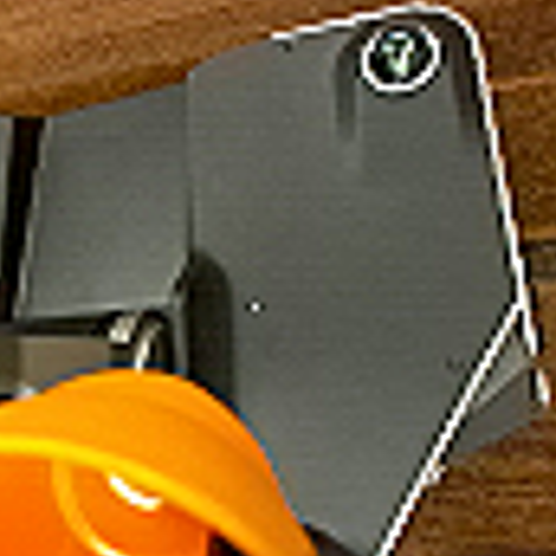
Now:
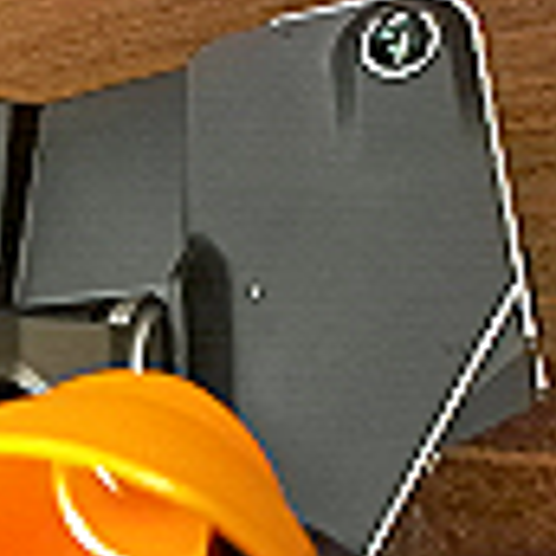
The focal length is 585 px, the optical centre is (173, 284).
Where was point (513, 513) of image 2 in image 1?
hidden
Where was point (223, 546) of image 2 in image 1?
on the gripper
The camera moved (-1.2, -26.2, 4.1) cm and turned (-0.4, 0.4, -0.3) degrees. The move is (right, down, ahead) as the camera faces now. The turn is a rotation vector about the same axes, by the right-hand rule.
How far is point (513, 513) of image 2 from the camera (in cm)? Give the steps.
Same point in image 1: hidden, so can't triangulate
Depth by eye ≈ 61.4 cm
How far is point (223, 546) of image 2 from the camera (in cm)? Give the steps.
Same point in image 1: it moves with the camera, so can't triangulate
Depth by eye ≈ 9.8 cm
